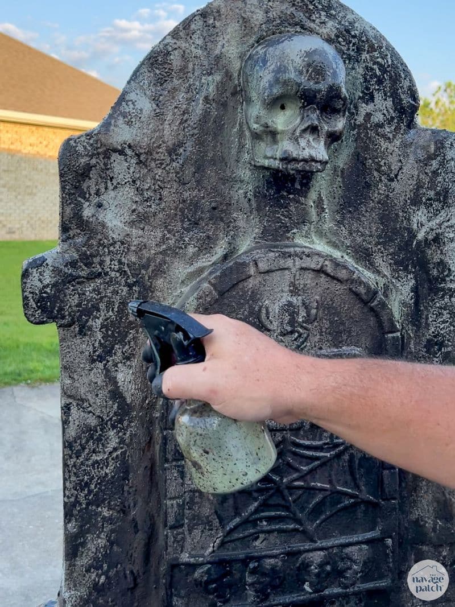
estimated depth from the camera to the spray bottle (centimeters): 79
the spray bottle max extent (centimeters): 17
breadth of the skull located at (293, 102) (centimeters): 13
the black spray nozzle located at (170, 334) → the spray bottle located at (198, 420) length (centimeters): 8
